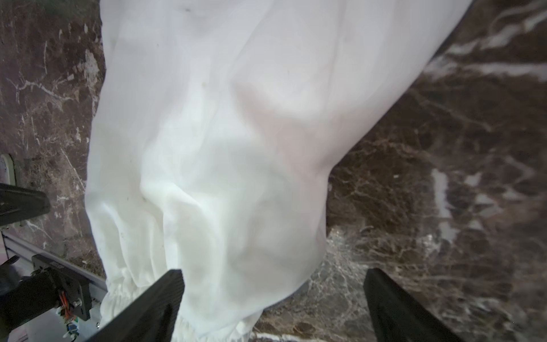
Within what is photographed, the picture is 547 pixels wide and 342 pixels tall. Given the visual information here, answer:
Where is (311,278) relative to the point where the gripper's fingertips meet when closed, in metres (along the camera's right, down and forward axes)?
(0.030, 0.027, 0.054)

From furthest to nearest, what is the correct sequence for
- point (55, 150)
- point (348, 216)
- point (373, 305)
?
point (55, 150) → point (348, 216) → point (373, 305)

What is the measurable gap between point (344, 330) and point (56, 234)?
487 millimetres

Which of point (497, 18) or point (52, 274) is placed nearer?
point (497, 18)

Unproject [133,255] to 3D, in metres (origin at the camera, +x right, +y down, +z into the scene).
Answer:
(-0.117, 0.066, 0.161)

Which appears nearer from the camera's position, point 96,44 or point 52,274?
point 96,44

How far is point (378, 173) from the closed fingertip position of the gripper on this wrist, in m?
0.086

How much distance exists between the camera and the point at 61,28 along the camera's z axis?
242 mm

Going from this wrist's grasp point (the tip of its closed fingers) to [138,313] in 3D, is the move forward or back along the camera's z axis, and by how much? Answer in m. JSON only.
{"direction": "back", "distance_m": 0.030}

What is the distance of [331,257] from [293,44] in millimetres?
133

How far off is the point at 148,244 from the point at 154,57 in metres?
0.150

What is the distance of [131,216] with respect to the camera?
0.167 meters

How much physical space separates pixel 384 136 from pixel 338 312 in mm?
123

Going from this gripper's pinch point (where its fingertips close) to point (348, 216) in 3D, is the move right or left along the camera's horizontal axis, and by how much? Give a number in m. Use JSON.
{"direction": "right", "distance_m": 0.052}

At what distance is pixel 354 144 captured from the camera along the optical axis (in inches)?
4.77

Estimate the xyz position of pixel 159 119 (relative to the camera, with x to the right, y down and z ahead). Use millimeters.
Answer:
(-92, -40, 158)

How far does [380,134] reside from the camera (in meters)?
0.116

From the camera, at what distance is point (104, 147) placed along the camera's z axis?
0.180m

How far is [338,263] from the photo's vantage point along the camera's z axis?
13.8 cm

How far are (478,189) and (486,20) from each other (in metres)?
0.077

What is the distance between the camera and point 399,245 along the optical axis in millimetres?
120

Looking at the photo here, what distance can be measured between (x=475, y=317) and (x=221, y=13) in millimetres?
239

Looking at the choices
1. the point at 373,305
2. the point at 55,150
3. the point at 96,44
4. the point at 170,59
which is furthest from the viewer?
the point at 55,150

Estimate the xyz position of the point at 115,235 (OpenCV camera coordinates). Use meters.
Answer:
(-0.135, 0.051, 0.165)

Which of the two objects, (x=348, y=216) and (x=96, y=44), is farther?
(x=96, y=44)

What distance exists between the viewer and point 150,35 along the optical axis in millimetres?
167

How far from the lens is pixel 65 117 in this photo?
0.272 metres
